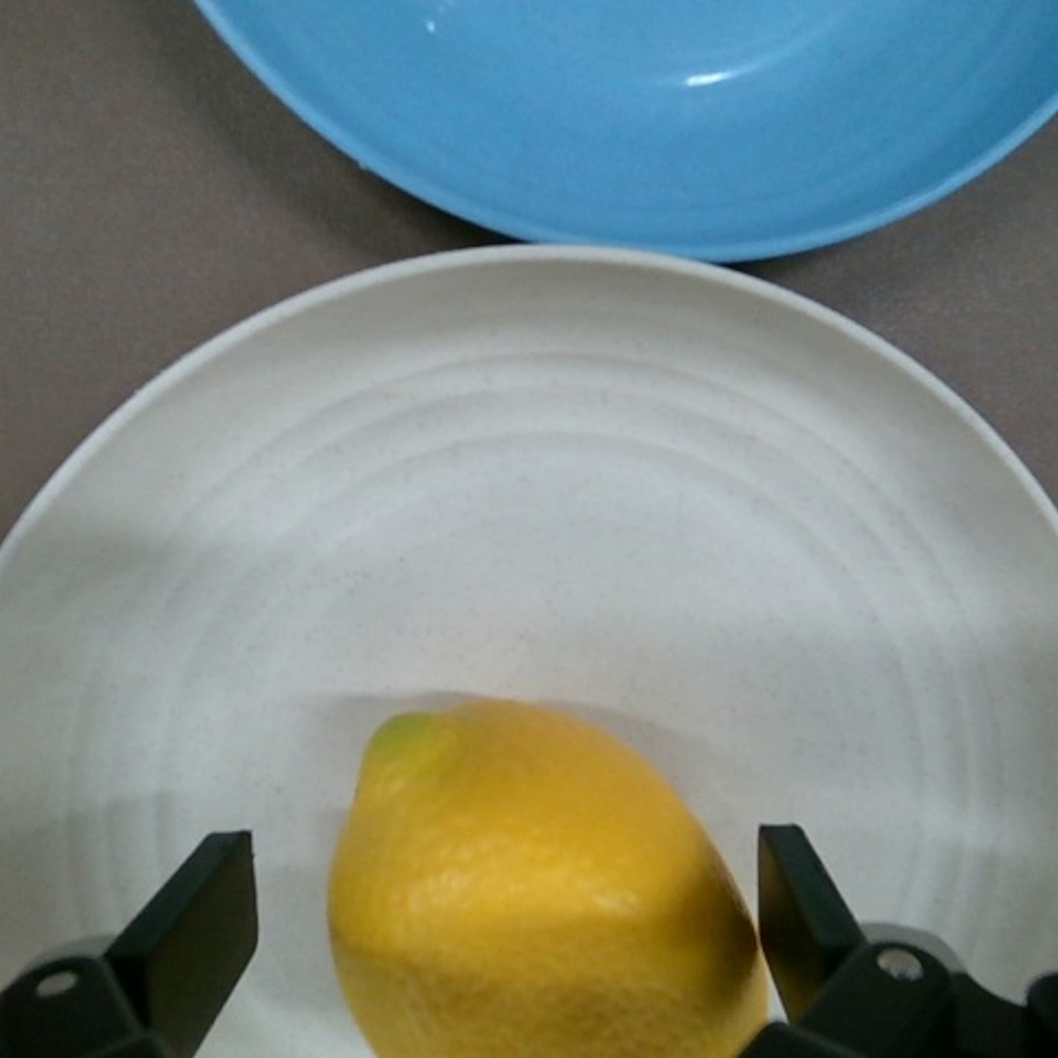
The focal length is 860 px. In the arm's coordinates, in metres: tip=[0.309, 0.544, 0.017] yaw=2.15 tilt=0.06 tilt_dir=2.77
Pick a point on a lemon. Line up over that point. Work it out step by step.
Lemon: at (536, 902)
Going straight down, the gripper lands at: (507, 843)
Offset right in the image ≈ 0.005 m
Offset up in the image ≈ 0.009 m (measured in the arm's xy plane; from this camera angle, the point appears below the landing spot)
Image right, in the arm's axes = (cos(yaw), sin(yaw)) = (cos(2.15), sin(2.15)) = (-0.547, 0.837)
Image up, in the arm's axes = (-sin(yaw), cos(yaw)) = (-0.837, -0.547)
Move = offset right * image right + offset up * image up = 0.005 * (-0.547, 0.837) + 0.009 * (-0.837, -0.547) = (-0.010, -0.001) m
Goal = tip + move = (0.309, 0.544) + (-0.010, -0.001) = (0.299, 0.543) m
Length of the move = sqrt((-0.010)^2 + (-0.001)^2) = 0.010 m
Lined up already (within 0.02 m)? 0.010 < 0.02, so yes
